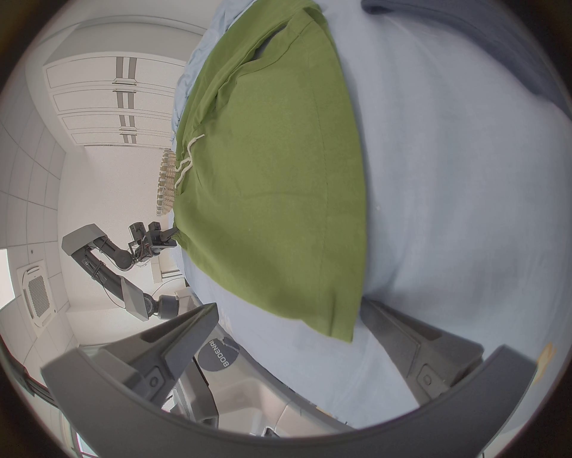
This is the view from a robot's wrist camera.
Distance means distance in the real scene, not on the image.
measured distance pixel column 226, row 92 to pixel column 162, row 139	2360mm
pixel column 162, row 139 z distance from camera	1561mm
pixel column 179, row 259 observed depth	555mm
pixel column 222, row 330 z-depth	266mm
measured distance pixel column 222, row 330 to pixel column 207, row 292	84mm
3D dist pixel column 179, row 259 to pixel column 305, row 107	680mm
